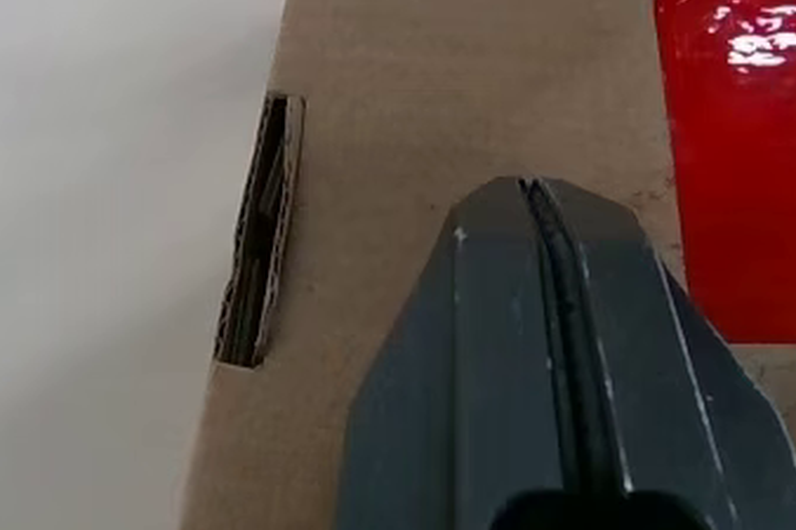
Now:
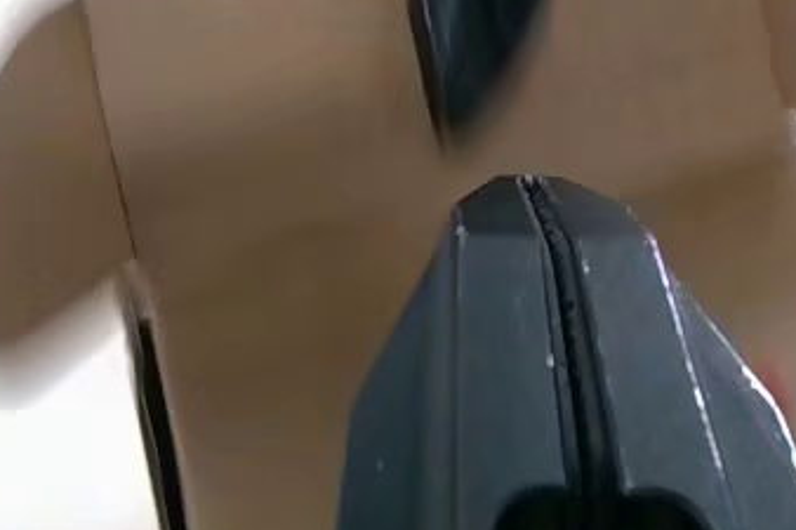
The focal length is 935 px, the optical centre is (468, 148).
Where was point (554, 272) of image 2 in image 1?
on the gripper
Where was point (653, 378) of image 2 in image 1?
on the gripper
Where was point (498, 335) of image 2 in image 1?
on the gripper
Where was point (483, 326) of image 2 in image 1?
on the gripper
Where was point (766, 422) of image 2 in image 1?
on the gripper
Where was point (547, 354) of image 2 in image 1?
on the gripper
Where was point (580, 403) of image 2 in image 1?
on the gripper
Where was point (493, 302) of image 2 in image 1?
on the gripper
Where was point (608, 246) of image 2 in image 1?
on the gripper
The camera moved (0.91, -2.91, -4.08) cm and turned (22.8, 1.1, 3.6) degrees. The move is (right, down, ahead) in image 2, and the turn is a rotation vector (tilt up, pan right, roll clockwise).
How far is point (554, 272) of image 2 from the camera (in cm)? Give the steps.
In image 1: it moves with the camera, so can't triangulate
Depth ≈ 7.2 cm
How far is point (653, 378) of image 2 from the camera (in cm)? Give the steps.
In image 1: it moves with the camera, so can't triangulate
Depth ≈ 6.3 cm
